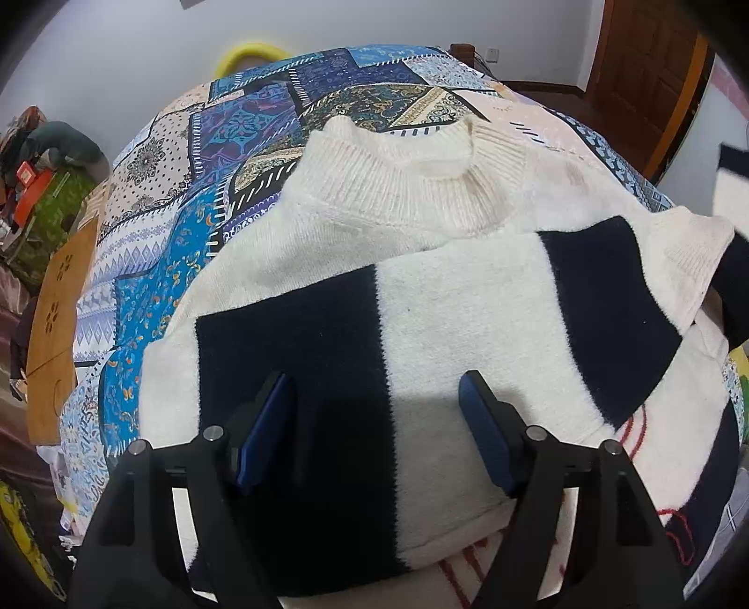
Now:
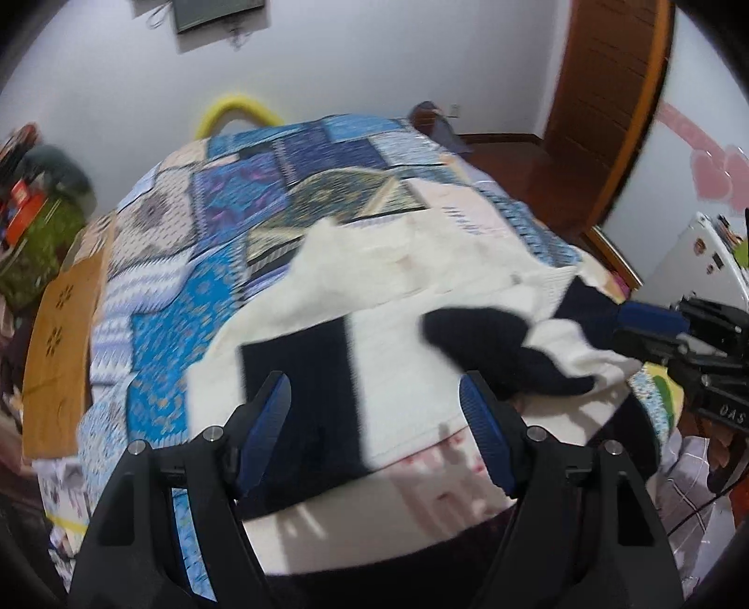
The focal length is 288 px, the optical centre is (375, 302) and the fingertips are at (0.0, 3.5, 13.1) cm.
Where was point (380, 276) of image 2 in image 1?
[428, 202]
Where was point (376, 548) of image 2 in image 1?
out of view
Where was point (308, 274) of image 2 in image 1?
[307, 199]
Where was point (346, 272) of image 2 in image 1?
[369, 195]
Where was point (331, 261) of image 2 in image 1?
[345, 177]
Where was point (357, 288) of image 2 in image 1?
[388, 220]
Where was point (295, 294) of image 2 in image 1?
[286, 232]
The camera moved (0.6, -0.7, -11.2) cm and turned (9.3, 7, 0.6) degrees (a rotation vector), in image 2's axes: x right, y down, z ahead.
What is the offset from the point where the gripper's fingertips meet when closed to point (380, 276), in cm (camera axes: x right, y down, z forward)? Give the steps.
Match in image 1: (428, 202)
Lens distortion: too large to triangulate
Depth by eye ~ 27.1 cm
Right of the camera = (x - centre x) * depth / focal length = (380 - 375) * 27.1 / 288 = 0.5 cm
Down from the camera = (y - centre y) * depth / focal length = (276 - 302) * 27.1 / 288 = -2.4 cm
From the fingertips = (right, down, depth) - fingertips = (0.5, -2.4, 27.1) - (0.0, 3.5, 13.1) = (0.5, -5.9, 14.0) cm
Between the fingers? no
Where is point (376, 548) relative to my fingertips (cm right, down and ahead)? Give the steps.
Match in image 1: out of view, so can't triangulate
Depth by eye ~ 12.9 cm
Right of the camera ~ 0.1 cm
Down from the camera ~ 15.1 cm
From the fingertips = (right, down, depth) - fingertips = (0.1, 15.1, 12.9) - (0.0, 3.5, 13.1) = (0.1, 11.6, -0.2) cm
Between the fingers? no
